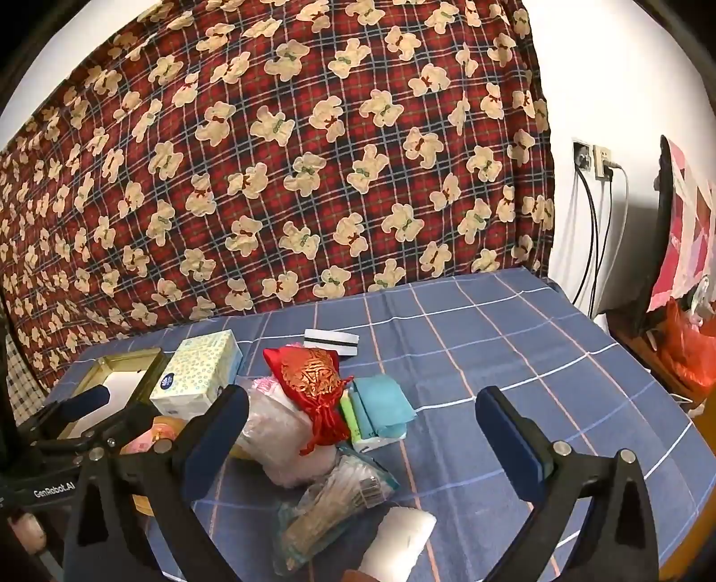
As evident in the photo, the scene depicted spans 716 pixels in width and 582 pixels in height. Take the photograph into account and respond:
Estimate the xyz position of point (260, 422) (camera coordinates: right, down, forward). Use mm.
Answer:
(-79, 89, 192)

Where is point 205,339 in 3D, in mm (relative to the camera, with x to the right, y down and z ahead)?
(-219, 44, 341)

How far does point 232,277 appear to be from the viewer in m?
0.469

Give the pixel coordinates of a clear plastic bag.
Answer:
[273,430]

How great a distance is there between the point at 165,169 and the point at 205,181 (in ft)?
0.279

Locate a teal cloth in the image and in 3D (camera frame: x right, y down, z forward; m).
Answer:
(381, 403), at (0.017, 0.083, 0.232)

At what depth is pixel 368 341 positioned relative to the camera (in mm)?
387

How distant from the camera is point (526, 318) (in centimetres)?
37.0

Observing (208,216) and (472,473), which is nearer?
(472,473)

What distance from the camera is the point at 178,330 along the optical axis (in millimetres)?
484

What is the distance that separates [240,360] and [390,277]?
30.9cm

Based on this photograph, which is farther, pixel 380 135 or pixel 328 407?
pixel 380 135

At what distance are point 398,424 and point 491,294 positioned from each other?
33.2 cm

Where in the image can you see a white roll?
(398, 541)

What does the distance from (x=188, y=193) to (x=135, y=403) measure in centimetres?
33.9

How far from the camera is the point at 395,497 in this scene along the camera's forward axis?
0.611ft

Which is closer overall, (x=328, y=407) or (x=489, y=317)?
(x=328, y=407)

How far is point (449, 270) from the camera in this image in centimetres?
52.4

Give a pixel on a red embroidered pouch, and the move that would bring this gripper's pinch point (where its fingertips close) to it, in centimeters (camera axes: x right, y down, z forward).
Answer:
(310, 381), offset (-4.7, 3.0, 11.3)

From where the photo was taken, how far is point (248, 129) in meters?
0.344

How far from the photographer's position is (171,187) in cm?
35.3

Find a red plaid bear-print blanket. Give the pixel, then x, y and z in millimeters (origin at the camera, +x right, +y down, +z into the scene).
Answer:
[291,156], at (-112, -242, 382)
